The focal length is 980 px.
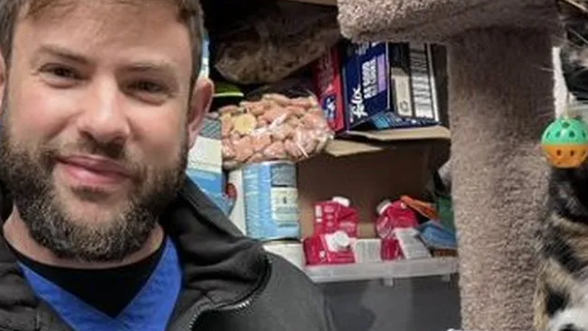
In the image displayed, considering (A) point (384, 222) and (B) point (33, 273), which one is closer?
(B) point (33, 273)

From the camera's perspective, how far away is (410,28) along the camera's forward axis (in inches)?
43.6

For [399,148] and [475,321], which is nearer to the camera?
[475,321]

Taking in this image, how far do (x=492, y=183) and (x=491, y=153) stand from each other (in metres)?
0.03

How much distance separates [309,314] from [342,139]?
0.73 m

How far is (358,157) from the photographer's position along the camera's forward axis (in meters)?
1.76

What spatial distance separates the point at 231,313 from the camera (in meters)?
0.94

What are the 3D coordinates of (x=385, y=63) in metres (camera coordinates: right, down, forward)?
(0.15, -0.17, 1.64)

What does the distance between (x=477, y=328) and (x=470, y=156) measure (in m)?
0.20

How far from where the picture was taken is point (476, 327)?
113 centimetres

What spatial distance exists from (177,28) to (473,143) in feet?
1.35

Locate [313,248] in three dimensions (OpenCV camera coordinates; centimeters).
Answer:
(3, 14, 165)

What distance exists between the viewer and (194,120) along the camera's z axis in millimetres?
980

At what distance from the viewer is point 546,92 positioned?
1137 mm

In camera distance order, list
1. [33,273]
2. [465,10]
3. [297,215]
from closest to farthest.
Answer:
[33,273]
[465,10]
[297,215]

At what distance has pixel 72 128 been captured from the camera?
2.69 ft

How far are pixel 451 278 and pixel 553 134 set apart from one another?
90 centimetres

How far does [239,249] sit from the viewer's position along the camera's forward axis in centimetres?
95

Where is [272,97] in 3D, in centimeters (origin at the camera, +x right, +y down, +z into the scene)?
(-4, -12, 166)

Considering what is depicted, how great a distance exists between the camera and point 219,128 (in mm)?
1603

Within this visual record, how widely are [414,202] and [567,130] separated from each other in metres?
0.93

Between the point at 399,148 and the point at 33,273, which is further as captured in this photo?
the point at 399,148

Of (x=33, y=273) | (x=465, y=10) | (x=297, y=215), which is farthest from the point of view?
(x=297, y=215)
